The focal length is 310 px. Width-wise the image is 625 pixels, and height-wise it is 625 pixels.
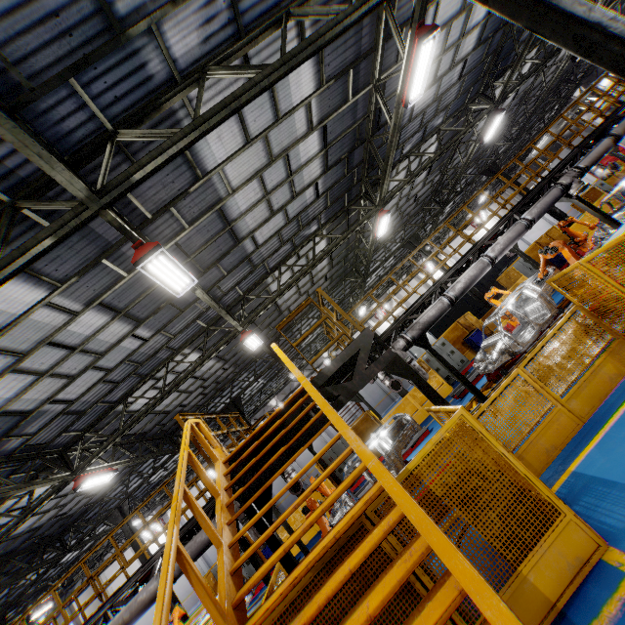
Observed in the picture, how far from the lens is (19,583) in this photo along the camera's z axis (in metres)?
18.3

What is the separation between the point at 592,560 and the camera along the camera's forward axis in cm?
385

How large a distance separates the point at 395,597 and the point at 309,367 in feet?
99.5

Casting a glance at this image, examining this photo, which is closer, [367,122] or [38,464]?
[367,122]

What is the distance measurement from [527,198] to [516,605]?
12.3 m

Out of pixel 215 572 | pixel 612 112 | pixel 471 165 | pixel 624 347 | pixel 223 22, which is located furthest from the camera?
pixel 471 165

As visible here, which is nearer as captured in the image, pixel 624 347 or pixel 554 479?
pixel 554 479

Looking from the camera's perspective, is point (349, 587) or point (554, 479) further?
point (554, 479)

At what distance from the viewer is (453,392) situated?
14.7 metres

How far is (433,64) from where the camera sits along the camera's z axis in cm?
1045

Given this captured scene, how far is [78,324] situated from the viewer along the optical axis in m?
7.68

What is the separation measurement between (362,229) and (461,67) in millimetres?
7185

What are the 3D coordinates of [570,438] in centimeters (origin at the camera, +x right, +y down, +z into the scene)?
(498, 244, 603)

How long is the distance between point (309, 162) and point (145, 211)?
4994 millimetres

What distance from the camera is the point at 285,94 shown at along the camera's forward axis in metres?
7.14

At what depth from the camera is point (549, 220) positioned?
121 ft

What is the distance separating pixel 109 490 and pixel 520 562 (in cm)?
2072

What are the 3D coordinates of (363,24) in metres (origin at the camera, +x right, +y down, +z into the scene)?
(1.20, -6.72, 7.30)

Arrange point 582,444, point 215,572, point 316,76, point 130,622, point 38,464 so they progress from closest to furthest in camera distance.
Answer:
point 582,444 < point 316,76 < point 130,622 < point 38,464 < point 215,572

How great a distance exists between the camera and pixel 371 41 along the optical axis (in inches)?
308

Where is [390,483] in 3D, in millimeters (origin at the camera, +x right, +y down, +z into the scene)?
(529, 1168, 2129)

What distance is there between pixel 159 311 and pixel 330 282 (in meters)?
11.7

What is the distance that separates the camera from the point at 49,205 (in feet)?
15.8
